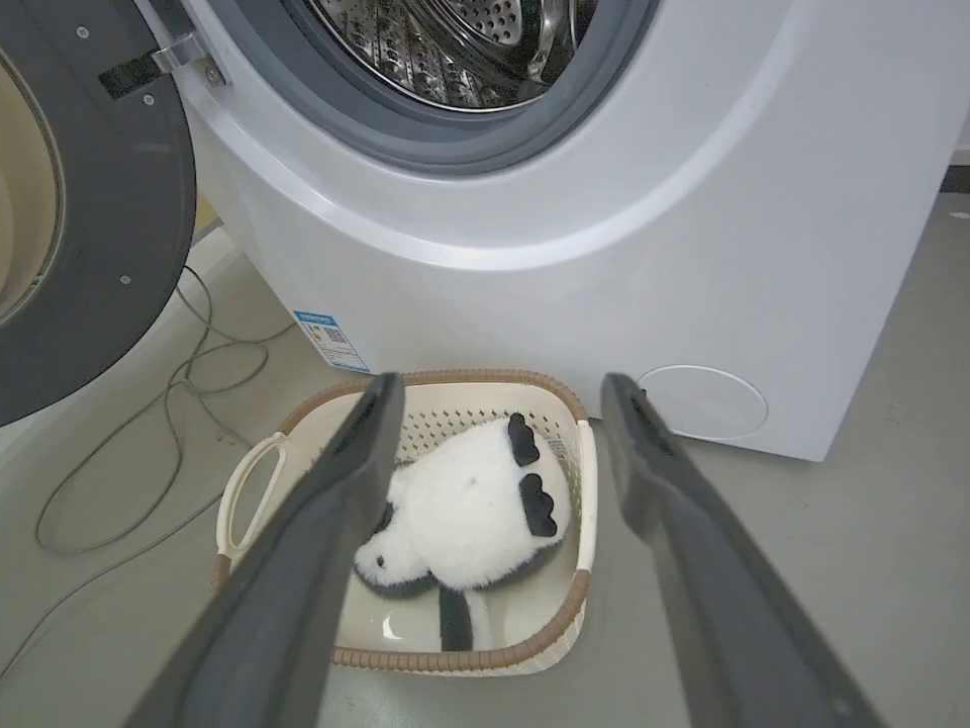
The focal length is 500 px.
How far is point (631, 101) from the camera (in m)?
0.30
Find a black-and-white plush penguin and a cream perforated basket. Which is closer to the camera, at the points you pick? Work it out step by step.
Black-and-white plush penguin: pixel (475, 524), depth ≈ 40.5 cm
Cream perforated basket: pixel (483, 387), depth ≈ 46.4 cm
Compare the depths: 40.5 < 46.4
Closer: black-and-white plush penguin
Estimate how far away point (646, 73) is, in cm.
28.4
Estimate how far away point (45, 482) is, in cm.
75.2
